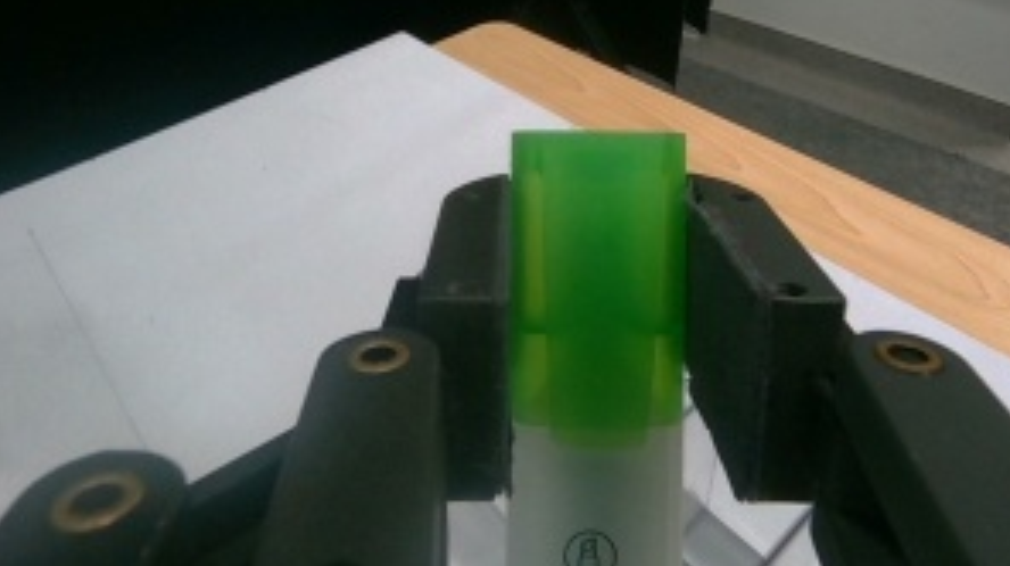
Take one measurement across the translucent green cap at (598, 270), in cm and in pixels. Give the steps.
Real size ~ 3.8 cm
Edges: (598, 134), (598, 441)
Size in pixels = 441 - 134 = 307 px
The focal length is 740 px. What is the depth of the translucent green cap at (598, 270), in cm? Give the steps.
Depth = focal length * real size / size in pixels = 740 * 3.8 / 307 = 9.2 cm
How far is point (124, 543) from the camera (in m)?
0.05
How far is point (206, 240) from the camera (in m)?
0.41
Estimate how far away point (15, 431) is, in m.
0.32
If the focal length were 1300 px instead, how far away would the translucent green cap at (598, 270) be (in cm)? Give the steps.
Depth = focal length * real size / size in pixels = 1300 * 3.8 / 307 = 16.1 cm
